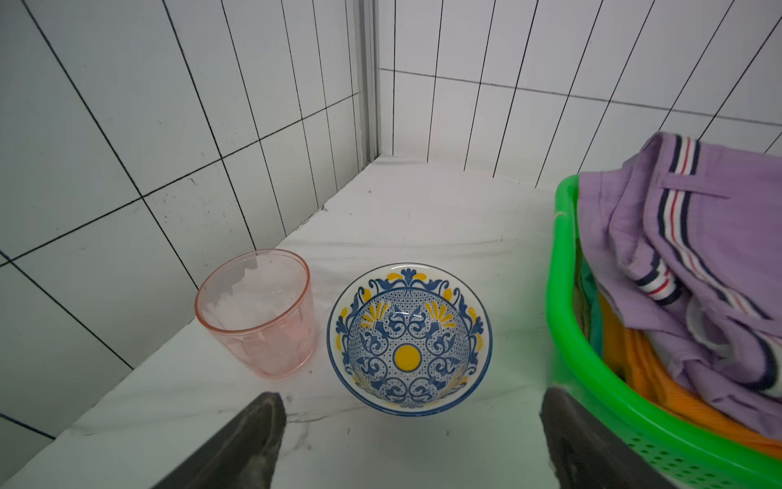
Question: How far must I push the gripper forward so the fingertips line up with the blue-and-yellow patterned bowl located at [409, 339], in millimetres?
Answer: That'd be 115 mm.

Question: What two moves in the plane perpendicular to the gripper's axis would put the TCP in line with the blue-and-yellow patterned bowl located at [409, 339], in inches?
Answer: It's 0.4 in right and 3.5 in down.

